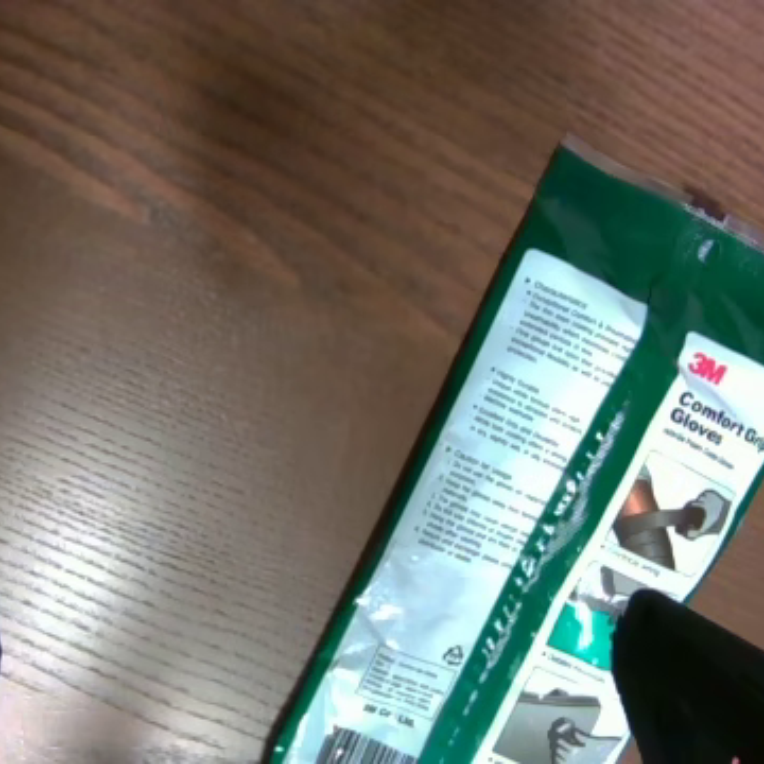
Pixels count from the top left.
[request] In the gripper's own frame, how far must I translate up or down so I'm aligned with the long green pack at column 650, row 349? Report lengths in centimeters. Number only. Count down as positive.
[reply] 2.7
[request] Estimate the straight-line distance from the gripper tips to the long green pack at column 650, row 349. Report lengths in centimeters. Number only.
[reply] 21.0
